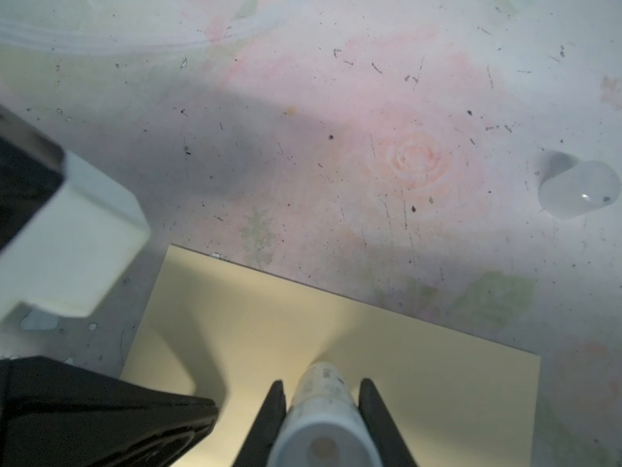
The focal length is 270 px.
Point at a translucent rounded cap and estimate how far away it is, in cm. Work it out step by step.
Pixel: (579, 189)
Edge pixels: (571, 167), (587, 212)
Apparent span = √((587 - 571)² + (212 - 167)²) = 48 px
Actual span ≈ 2.5 cm
Distance from the camera = focal length × actual span / apparent span = 270 × 2.5 / 48 = 14.1 cm
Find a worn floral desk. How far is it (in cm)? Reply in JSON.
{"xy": [343, 116], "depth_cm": 18.1}
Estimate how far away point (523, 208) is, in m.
0.167
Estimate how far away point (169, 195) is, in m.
0.170
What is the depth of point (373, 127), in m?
0.179
